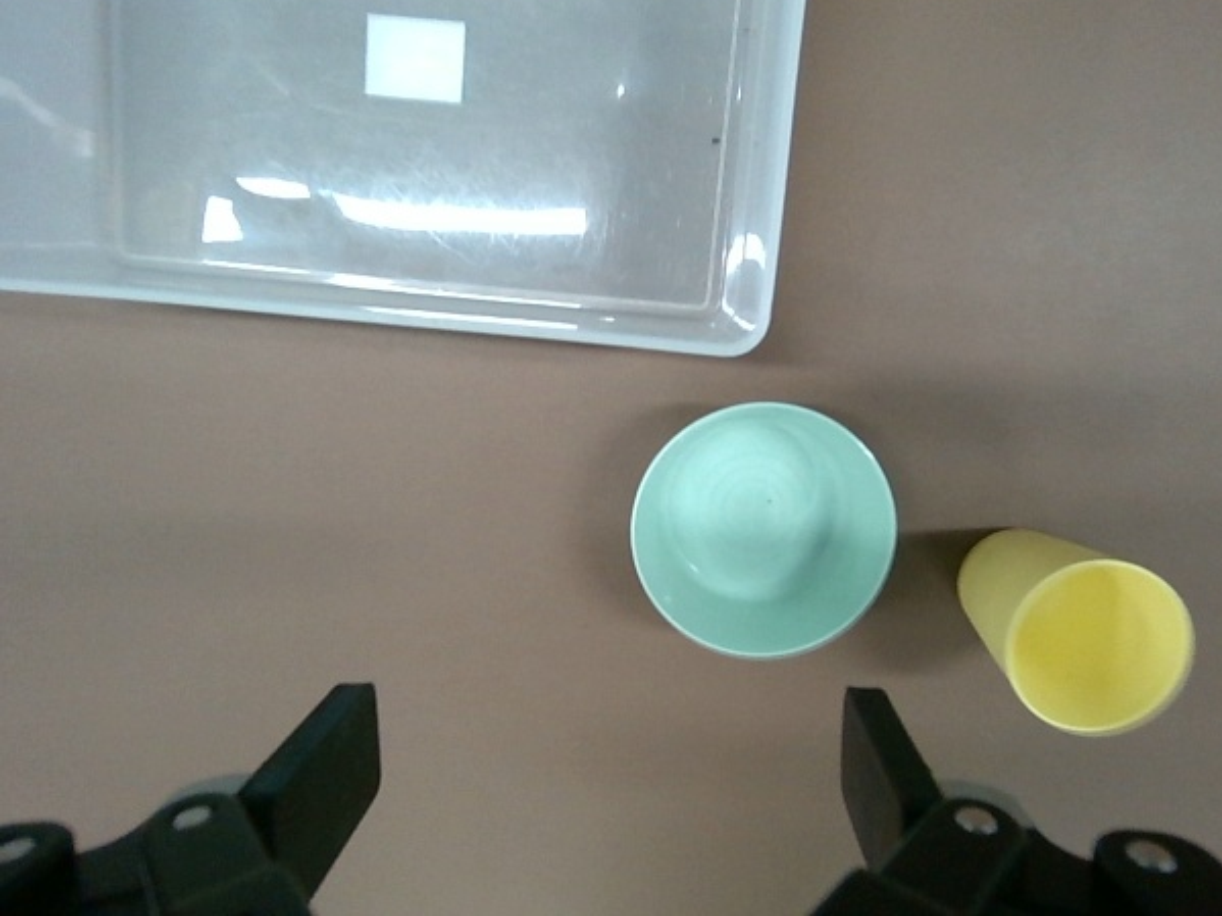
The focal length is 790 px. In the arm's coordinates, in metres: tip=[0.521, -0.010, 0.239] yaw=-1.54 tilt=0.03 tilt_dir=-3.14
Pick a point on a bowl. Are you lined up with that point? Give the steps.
Bowl: at (759, 529)
Spot straight below the gripper: (638, 515)
Offset right in the picture ≈ 0.060 m
Offset up in the picture ≈ -0.015 m
Picture right, in the arm's axes = (cos(yaw), sin(yaw)) = (cos(-1.54), sin(-1.54)) = (0.031, -1.000)
Picture up, in the arm's axes = (-sin(yaw), cos(yaw)) = (1.000, 0.031)
Move = offset right × picture right + offset up × picture up = 0.060 × (0.031, -1.000) + (-0.015) × (1.000, 0.031) = (-0.013, -0.060) m
New position = tip + move = (0.521, -0.010) + (-0.013, -0.060) = (0.508, -0.070) m
Length of the move = √((-0.013)² + (-0.060)²) = 0.061 m
Lined up (within 0.02 m)? 0.061 ≥ 0.02, so no
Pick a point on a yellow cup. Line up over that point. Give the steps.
Yellow cup: at (1080, 635)
Spot straight below the gripper: (638, 515)
Offset right in the picture ≈ 0.197 m
Offset up in the picture ≈ -0.054 m
Picture right, in the arm's axes = (cos(yaw), sin(yaw)) = (cos(-1.54), sin(-1.54)) = (0.031, -1.000)
Picture up, in the arm's axes = (-sin(yaw), cos(yaw)) = (1.000, 0.031)
Move = offset right × picture right + offset up × picture up = 0.197 × (0.031, -1.000) + (-0.054) × (1.000, 0.031) = (-0.048, -0.199) m
New position = tip + move = (0.521, -0.010) + (-0.048, -0.199) = (0.473, -0.209) m
Length of the move = √((-0.048)² + (-0.199)²) = 0.205 m
Lined up before moving (within 0.02 m)? 0.205 ≥ 0.02, so no
